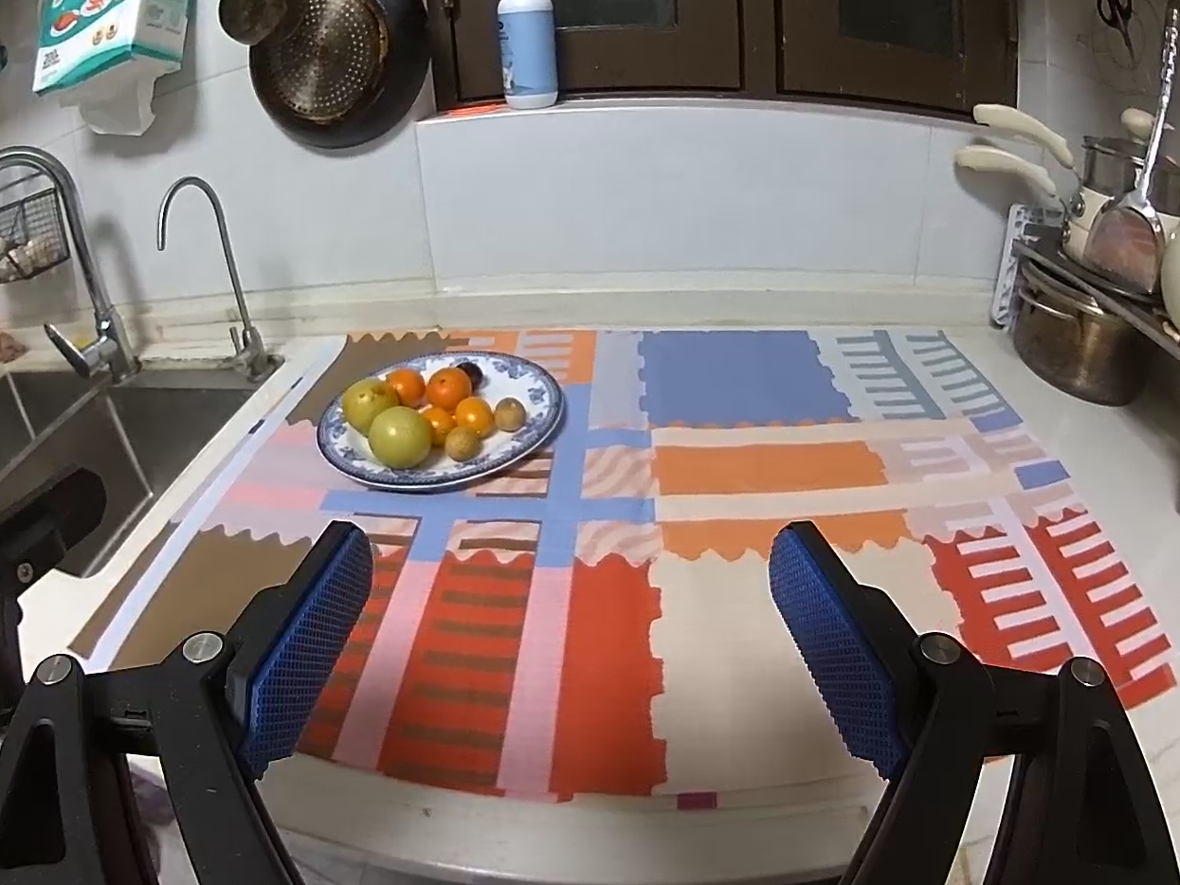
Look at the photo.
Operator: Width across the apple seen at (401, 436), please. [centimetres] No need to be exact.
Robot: ~5 centimetres
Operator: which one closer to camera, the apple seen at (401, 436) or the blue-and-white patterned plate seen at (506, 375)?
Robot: the apple
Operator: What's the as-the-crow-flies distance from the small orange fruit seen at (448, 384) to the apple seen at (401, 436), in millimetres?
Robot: ~90 millimetres
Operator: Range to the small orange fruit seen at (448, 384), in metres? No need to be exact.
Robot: ~0.50 metres
